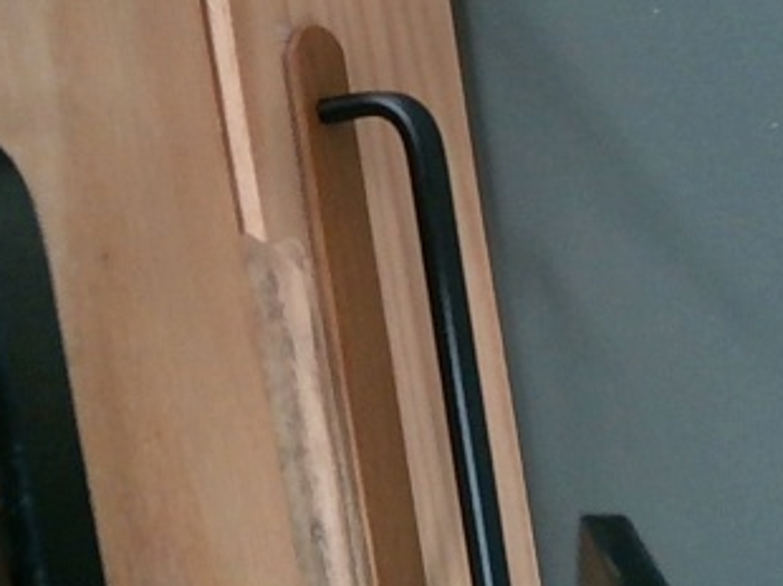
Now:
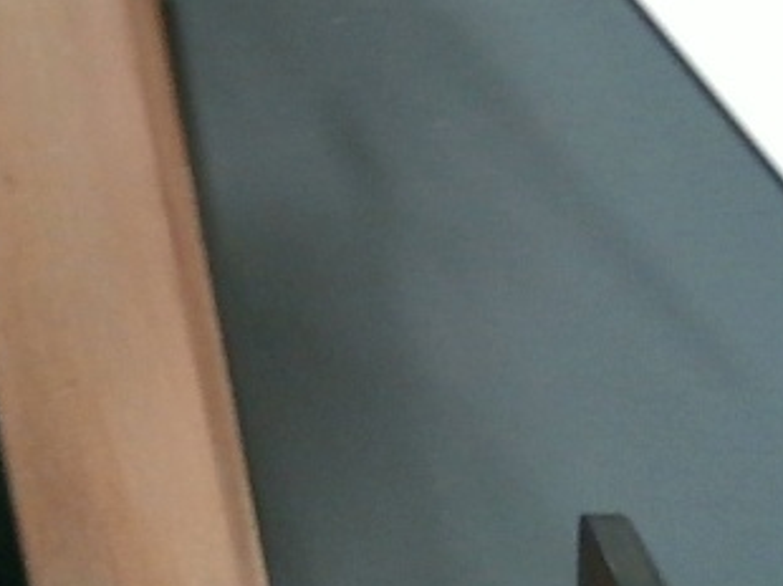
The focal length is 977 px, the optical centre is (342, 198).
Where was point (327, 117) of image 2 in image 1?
[639, 112]
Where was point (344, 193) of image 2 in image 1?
[656, 194]
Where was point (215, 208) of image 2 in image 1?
[504, 206]
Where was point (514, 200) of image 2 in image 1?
out of view
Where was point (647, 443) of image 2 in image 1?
out of view
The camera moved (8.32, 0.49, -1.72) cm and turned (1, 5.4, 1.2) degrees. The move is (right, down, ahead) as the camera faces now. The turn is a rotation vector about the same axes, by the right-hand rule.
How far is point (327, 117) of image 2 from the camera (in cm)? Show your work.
In image 1: (639, 112)
Lens distortion: small
Corrected for the turn = (639, 112) rotated by (-1, -5.4, -1.2) degrees = (539, 126)
Shift in x = 539 - 327 = 212 px
Pixels from centre = 539 - 342 = 197 px
Depth = (focal length · move right - pixels from centre · move ahead) / shift = (977 · 8.32 - 197 · (-1.72)) / 212 = (8128.64 - (-338.84)) / 212 = 8467.48 / 212 = 39.9 cm
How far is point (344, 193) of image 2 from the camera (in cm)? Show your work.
In image 1: (656, 194)
Lens distortion: small
Corrected for the turn = (656, 194) rotated by (-1, -5.4, -1.2) degrees = (557, 205)
Shift in x = 557 - 344 = 213 px
Pixels from centre = 557 - 342 = 215 px
Depth = (focal length · move right - pixels from centre · move ahead) / shift = (977 · 8.32 - 215 · (-1.72)) / 213 = (8128.64 - (-369.8)) / 213 = 8498.44 / 213 = 39.9 cm
